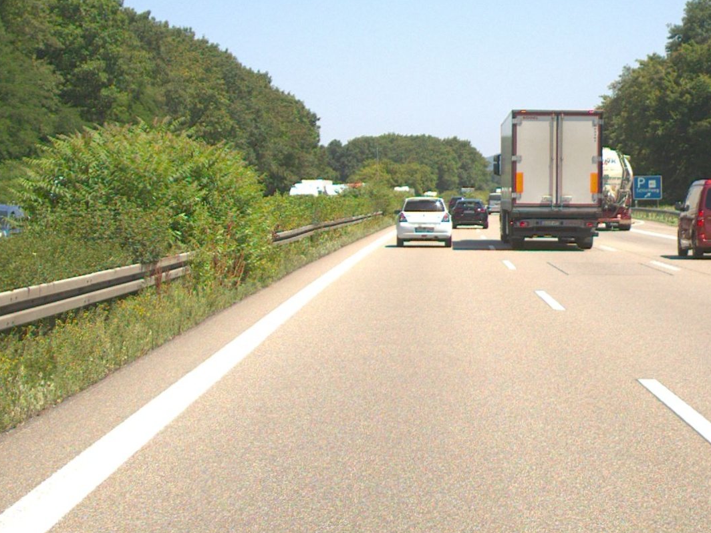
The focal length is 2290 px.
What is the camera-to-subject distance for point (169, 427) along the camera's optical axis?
14.8 metres

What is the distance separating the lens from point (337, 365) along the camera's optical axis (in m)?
20.0

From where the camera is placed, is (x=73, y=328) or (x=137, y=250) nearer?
(x=73, y=328)

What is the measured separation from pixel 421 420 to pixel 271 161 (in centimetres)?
2402

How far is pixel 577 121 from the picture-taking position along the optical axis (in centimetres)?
6397

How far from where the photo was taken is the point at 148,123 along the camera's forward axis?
35566 mm

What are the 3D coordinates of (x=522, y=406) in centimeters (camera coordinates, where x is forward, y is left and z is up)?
(1624, -118, -99)

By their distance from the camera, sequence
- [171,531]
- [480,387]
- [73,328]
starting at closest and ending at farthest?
[171,531], [480,387], [73,328]

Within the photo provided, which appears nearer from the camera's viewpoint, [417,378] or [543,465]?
[543,465]

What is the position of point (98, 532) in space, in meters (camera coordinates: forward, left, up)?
(10.25, 1.14, -1.17)

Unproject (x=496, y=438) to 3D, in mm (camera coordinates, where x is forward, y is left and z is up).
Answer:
(14217, -875, -1062)

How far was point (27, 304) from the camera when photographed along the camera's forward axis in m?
18.8

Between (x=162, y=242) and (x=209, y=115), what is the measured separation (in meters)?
10.5

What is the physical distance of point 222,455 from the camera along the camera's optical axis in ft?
43.6

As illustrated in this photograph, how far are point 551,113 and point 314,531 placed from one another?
2132 inches

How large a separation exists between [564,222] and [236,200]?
29880 millimetres

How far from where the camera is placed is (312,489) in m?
11.8

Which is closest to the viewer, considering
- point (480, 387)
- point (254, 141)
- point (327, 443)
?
point (327, 443)

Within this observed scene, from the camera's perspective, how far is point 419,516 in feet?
35.4

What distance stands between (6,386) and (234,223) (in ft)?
62.2

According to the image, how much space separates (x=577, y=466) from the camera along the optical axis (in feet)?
41.7

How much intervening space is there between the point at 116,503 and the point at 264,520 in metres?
0.90

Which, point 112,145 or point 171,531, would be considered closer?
point 171,531
